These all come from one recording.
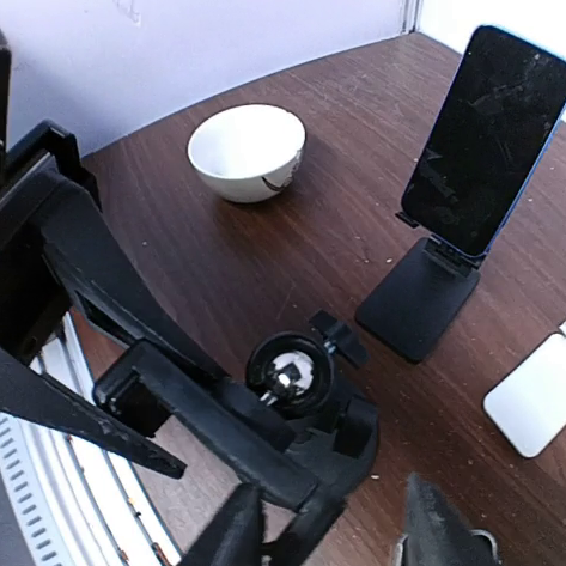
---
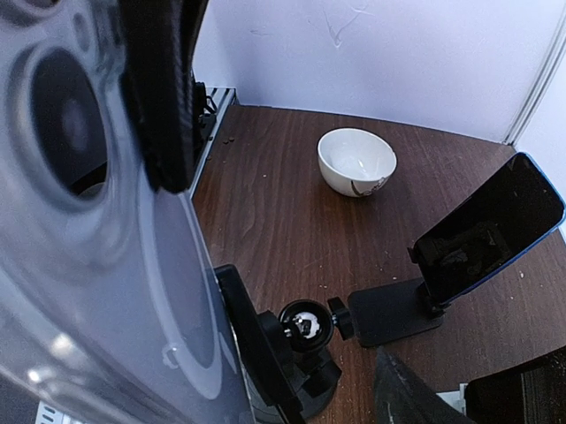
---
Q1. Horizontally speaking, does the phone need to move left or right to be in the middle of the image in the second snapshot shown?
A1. left

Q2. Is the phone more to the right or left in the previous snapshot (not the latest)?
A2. right

